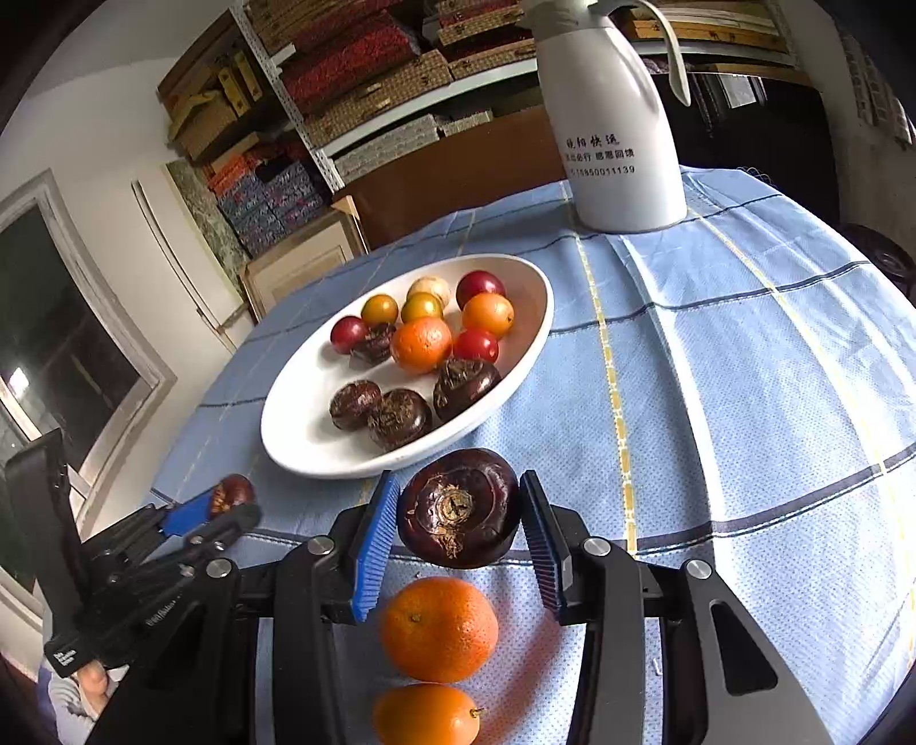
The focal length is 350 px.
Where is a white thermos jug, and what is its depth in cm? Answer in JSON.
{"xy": [602, 102], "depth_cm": 23.5}
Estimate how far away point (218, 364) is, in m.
1.240
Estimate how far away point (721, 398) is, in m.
0.157
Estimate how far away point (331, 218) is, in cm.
110.1
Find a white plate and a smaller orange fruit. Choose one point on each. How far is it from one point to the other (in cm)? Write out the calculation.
White plate: at (300, 435), depth ≈ 26.0 cm
Smaller orange fruit: at (488, 311), depth ≈ 24.0 cm
Difference across the image ≈ 17.2 cm
Depth difference = 26.0 − 24.0 = 2.0 cm
Total distance = √(difference across the image² + depth difference²) = √(17.2² + 2.0²) = 17.3 cm
